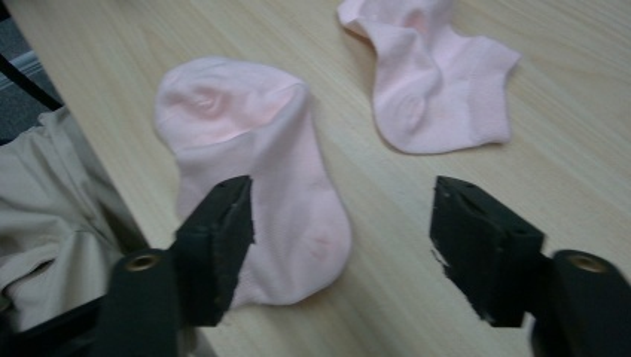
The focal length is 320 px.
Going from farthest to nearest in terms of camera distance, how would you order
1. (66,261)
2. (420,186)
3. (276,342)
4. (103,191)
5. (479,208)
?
(103,191)
(66,261)
(420,186)
(276,342)
(479,208)

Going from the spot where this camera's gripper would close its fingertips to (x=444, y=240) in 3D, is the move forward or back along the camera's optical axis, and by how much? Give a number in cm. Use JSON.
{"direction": "back", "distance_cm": 2.3}

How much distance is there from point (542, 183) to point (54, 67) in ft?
0.999

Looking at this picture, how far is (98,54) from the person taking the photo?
0.708 ft

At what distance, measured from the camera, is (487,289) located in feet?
0.232

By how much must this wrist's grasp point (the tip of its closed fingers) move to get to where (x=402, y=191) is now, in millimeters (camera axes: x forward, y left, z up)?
(57, -37, 0)

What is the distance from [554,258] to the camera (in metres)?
0.064

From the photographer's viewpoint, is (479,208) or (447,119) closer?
(479,208)

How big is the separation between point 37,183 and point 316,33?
232 millimetres

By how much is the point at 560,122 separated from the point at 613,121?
0.030 m

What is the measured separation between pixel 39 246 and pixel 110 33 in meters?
0.150

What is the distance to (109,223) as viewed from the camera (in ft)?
0.781

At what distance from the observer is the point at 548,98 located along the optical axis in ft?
0.624

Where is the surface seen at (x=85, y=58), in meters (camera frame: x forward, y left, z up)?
(0.215, 0.153, 0.080)

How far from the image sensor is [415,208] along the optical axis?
0.165 metres

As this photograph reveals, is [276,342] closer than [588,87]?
Yes

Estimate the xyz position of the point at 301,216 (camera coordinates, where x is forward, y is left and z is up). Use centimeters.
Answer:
(16.3, 0.7, -1.9)

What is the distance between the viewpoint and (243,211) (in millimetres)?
88

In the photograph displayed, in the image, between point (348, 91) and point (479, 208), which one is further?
point (348, 91)

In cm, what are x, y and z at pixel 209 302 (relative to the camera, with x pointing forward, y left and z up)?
(7.0, 2.3, -2.7)

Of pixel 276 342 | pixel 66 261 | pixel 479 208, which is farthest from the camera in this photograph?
pixel 66 261

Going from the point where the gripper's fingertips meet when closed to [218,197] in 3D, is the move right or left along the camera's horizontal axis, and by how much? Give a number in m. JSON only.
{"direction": "left", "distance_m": 0.035}

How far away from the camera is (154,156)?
0.182 m

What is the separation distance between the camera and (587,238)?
156 mm

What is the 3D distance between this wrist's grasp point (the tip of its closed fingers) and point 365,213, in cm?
5.6

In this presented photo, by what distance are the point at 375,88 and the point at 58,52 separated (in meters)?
0.213

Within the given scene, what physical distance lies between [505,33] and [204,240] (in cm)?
23.4
